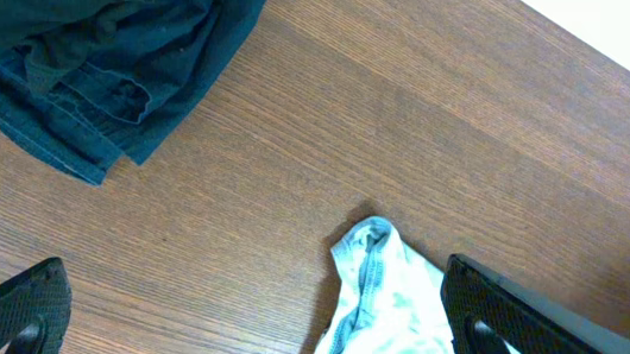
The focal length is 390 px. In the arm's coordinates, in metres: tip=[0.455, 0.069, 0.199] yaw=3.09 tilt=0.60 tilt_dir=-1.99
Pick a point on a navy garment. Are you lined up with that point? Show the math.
Navy garment: pixel (95, 115)
Going straight down, the gripper lands at: (191, 210)
Offset right in the picture ≈ -0.065 m
Offset up in the picture ≈ 0.064 m
Picture right, in the arm's axes = (cos(yaw), sin(yaw)) = (cos(3.09), sin(3.09)) = (-0.999, 0.052)
Picture up, in the arm's axes = (-sin(yaw), cos(yaw)) = (-0.052, -0.999)
Move = offset right × picture right + offset up × picture up = -0.065 × (-0.999, 0.052) + 0.064 × (-0.052, -0.999) = (0.062, -0.067) m
Target = tip + move = (0.455, 0.069) + (0.062, -0.067) = (0.517, 0.002) m
Length of the move = √(0.062² + (-0.067)²) = 0.091 m
Lined up (within 0.02 m)? 0.091 ≥ 0.02, so no
